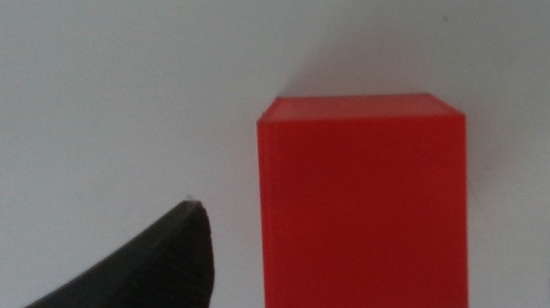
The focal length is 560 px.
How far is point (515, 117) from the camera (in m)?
0.181
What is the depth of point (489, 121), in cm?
18.1
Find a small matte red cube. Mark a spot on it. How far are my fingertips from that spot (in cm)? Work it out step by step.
Where the fingertips would meet: pixel (383, 246), depth ≈ 11.9 cm
Small matte red cube: pixel (361, 154), depth ≈ 13.5 cm
Forward = object depth - fingertip depth = 13.5 - 11.9 = 1.6 cm
Right of the fingertips ≈ -0.4 cm
Down from the fingertips ≈ -1.8 cm
Distance = sqrt(forward^2 + right^2 + down^2) = sqrt(1.6^2 + (-0.4)^2 + (-1.8)^2) = 2.4 cm
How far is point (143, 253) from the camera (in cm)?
9.2
